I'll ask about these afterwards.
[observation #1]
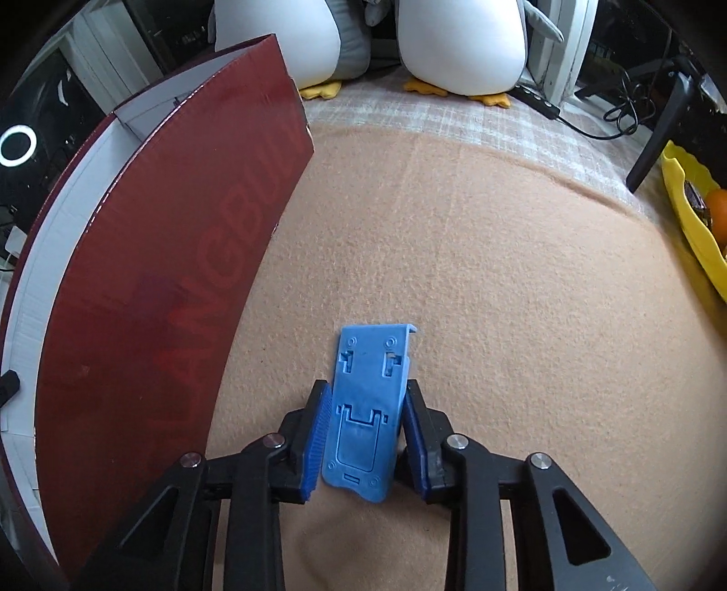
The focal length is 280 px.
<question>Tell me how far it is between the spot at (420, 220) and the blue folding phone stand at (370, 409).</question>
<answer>10.7 centimeters.</answer>
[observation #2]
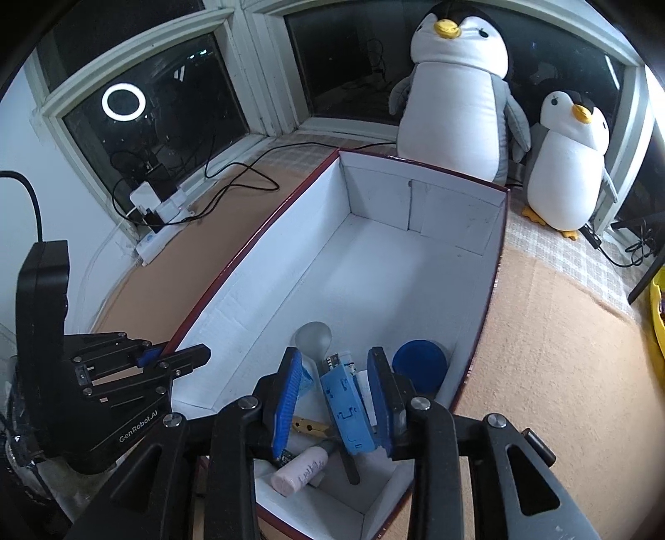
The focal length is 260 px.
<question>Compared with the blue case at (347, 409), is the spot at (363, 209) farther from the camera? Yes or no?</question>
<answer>Yes.</answer>
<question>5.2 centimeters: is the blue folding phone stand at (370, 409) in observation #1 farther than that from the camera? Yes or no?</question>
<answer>Yes.</answer>
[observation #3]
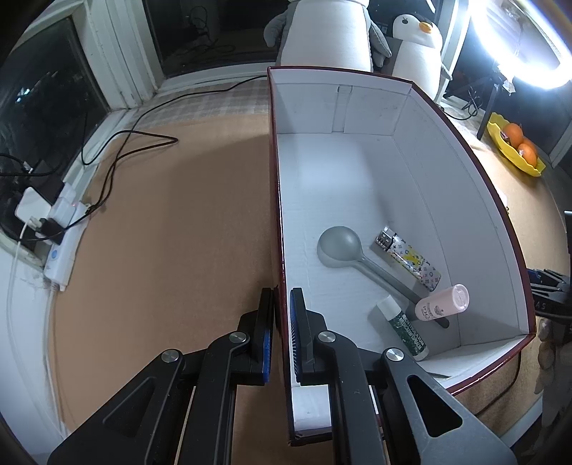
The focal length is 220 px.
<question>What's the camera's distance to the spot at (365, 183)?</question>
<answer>23.9 centimeters.</answer>
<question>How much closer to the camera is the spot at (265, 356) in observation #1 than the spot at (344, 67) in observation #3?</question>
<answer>12.1 centimeters.</answer>
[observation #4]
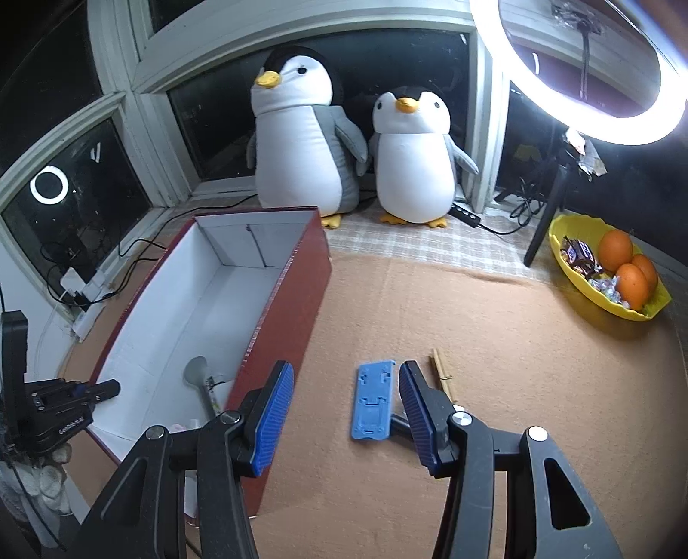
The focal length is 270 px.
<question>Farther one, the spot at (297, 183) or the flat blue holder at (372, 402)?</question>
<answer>The spot at (297, 183).</answer>
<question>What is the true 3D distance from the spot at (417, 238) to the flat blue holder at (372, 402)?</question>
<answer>25.2 centimeters.</answer>
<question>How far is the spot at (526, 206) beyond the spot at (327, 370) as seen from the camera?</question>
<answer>5.6 centimeters.</answer>
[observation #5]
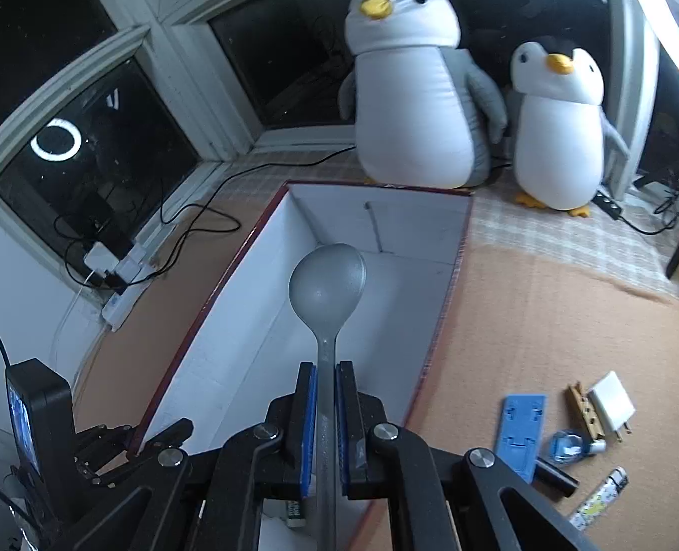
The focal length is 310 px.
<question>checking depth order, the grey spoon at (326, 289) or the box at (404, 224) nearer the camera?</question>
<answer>The grey spoon.</answer>
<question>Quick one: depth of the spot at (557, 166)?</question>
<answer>26.1 centimeters.</answer>
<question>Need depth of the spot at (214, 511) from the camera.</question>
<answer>4.4 centimeters.</answer>
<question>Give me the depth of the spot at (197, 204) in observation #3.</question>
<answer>23.1 centimeters.</answer>
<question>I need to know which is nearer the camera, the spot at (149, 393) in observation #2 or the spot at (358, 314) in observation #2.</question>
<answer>The spot at (149, 393) in observation #2.</answer>
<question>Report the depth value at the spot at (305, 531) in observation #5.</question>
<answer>19.2 centimeters.</answer>
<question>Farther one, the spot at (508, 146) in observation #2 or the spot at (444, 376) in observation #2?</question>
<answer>The spot at (508, 146) in observation #2.</answer>
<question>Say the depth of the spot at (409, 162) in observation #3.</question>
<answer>25.0 centimeters.</answer>
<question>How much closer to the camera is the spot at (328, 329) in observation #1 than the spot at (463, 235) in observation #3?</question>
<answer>2.4 centimeters.</answer>
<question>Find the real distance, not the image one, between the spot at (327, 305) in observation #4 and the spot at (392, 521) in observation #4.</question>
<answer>24.7 centimeters.</answer>
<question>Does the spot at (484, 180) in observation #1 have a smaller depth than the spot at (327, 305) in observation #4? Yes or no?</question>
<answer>Yes.</answer>
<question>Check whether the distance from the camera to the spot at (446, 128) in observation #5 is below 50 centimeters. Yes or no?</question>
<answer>Yes.</answer>
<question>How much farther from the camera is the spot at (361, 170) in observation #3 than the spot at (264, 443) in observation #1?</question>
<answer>17.3 centimeters.</answer>
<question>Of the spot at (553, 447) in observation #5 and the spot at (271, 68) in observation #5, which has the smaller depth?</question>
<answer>The spot at (553, 447) in observation #5.</answer>
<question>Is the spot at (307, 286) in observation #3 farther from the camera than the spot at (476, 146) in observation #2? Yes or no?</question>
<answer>No.</answer>
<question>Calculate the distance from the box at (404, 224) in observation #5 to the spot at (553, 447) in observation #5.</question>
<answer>24.7 centimeters.</answer>
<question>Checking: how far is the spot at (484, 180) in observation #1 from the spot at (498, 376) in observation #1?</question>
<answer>12.7 centimeters.</answer>
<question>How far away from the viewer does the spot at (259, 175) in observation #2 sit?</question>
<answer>44.5 centimeters.</answer>
